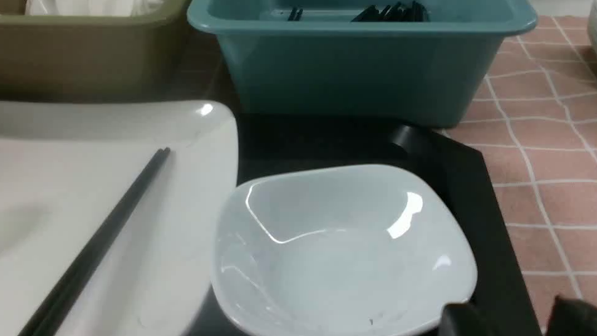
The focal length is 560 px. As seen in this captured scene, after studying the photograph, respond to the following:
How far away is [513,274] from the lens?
264mm

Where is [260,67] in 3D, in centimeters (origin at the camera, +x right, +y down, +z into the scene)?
(-2.6, -6.9, 38.6)

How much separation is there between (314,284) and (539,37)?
0.376 metres

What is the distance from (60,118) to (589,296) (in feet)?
1.200

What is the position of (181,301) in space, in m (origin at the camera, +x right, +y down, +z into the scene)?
(-0.056, 0.065, 0.269)

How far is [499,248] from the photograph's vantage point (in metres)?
0.281

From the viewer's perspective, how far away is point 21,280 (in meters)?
0.301

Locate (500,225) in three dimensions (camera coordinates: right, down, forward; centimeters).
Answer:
(10.7, 3.1, 29.4)

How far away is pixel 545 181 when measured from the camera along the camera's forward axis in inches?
14.65

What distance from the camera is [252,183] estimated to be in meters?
0.318

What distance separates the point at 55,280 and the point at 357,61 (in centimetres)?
22.7

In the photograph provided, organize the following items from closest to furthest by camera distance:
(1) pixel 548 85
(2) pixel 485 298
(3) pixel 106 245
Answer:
(2) pixel 485 298 < (3) pixel 106 245 < (1) pixel 548 85

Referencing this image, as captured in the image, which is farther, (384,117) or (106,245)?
(384,117)

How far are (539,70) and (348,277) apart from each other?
30.3cm

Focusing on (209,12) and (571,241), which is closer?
(571,241)

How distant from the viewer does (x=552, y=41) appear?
52.8cm

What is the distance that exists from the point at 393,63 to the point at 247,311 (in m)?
0.204

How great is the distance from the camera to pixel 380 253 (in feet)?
1.008

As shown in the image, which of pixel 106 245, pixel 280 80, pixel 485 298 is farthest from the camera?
pixel 280 80

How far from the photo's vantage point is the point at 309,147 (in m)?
0.402

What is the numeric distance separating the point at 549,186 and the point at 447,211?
0.362 ft

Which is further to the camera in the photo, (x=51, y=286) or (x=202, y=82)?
(x=202, y=82)

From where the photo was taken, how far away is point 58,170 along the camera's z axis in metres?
0.378
